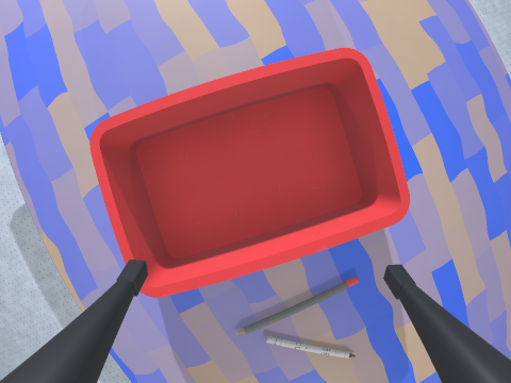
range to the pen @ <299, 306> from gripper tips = 175 millimeters
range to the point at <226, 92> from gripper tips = 132 millimeters
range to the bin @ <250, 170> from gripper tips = 159 millimeters
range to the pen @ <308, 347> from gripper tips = 206 millimeters
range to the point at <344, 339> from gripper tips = 224 millimeters
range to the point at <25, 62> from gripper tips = 353 millimeters
